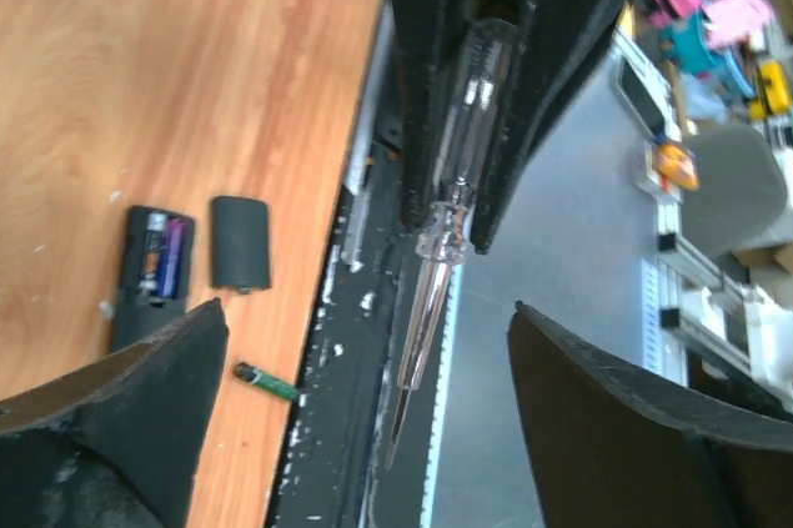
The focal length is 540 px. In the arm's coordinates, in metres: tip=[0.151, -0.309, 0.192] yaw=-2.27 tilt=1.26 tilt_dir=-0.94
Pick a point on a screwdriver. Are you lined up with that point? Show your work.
Screwdriver: pixel (485, 58)
Spot straight below the gripper: (161, 358)
Error right in the picture ≈ 0.004 m
Error up in the picture ≈ 0.059 m
Picture right, in the arm's axes = (cos(yaw), sin(yaw)) = (cos(-2.27), sin(-2.27)) = (-0.644, -0.765)
Picture up, in the arm's axes = (-sin(yaw), cos(yaw)) = (0.765, -0.644)
Move = error right * picture right + error up * picture up = 0.004 * (-0.644, -0.765) + 0.059 * (0.765, -0.644) = (0.043, -0.041) m
New position = tip + move = (0.151, -0.309) + (0.043, -0.041) = (0.194, -0.350) m
Distance to move = sqrt(0.043^2 + (-0.041)^2) = 0.059 m
Lined up (within 0.02 m)? 0.059 >= 0.02, so no
